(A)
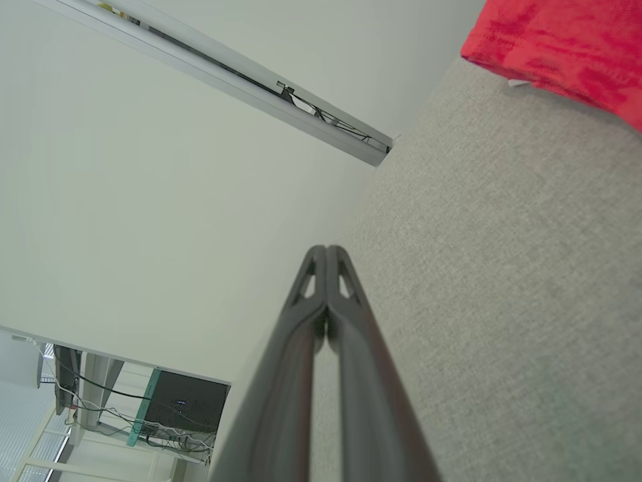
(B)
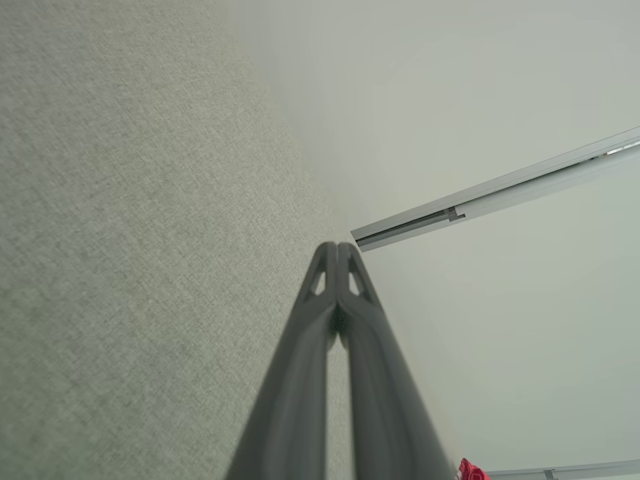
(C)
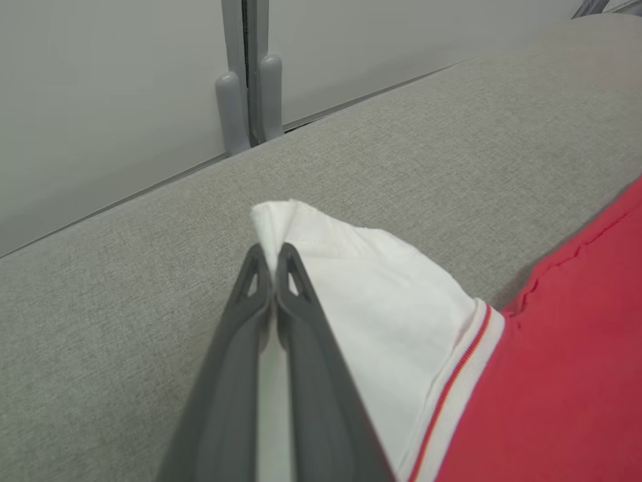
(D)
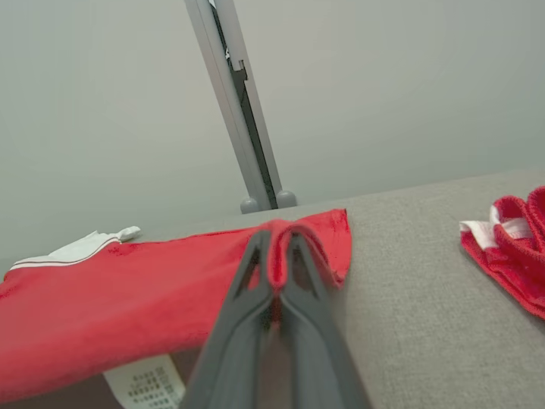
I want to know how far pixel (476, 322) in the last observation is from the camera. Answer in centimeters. 23.2
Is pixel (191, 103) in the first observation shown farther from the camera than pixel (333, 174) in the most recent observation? No
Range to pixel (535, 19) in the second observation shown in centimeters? 49.4
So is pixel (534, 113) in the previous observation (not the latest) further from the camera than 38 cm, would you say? No
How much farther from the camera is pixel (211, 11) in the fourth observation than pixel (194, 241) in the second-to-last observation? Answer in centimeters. 41.3
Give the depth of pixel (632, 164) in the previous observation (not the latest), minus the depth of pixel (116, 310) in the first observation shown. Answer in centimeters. -72.0
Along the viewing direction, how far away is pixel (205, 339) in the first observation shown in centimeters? 107.1
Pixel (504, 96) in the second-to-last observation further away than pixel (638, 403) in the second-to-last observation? Yes
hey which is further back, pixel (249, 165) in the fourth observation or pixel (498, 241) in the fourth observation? pixel (249, 165) in the fourth observation
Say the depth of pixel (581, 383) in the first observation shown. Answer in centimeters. 11.9
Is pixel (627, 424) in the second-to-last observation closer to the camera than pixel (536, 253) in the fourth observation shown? Yes
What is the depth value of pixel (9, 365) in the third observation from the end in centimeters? 11.8
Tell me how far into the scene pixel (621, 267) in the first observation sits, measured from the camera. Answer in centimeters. 11.9
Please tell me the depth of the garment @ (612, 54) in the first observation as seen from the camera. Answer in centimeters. 12.2
